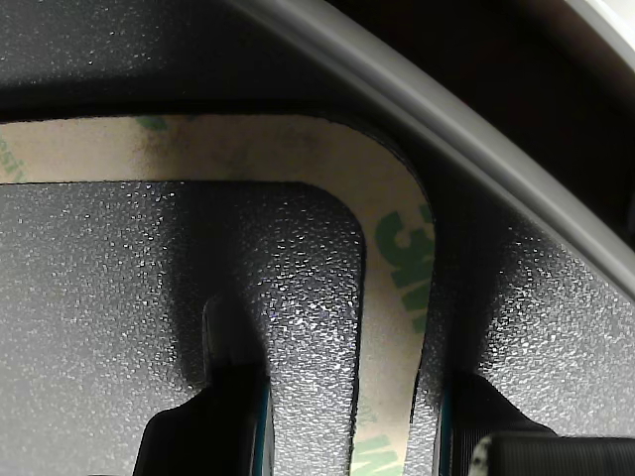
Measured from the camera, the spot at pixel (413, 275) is 10.7 centimeters away.
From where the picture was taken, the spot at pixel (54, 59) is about 9.2 centimeters away.
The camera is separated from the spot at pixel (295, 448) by 13.2 centimeters.
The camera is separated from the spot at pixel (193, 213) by 10.5 centimeters.
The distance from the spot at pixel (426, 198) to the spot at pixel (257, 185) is 2.5 centimeters.
